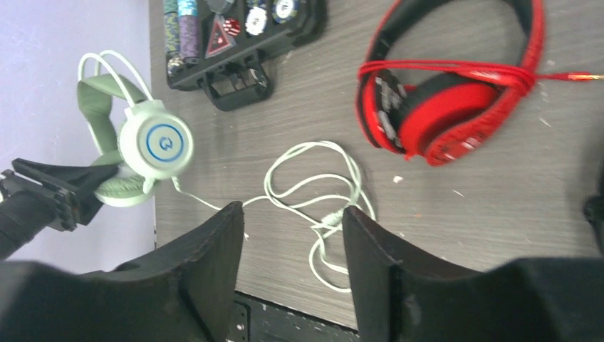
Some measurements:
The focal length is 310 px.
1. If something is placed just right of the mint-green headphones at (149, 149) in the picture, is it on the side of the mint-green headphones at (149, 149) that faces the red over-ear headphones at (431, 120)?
Yes.
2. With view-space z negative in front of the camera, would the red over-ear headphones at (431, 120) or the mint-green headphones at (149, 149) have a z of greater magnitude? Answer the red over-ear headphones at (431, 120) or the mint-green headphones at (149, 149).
The mint-green headphones.
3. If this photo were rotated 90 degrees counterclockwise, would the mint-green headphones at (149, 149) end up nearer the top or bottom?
Bottom.
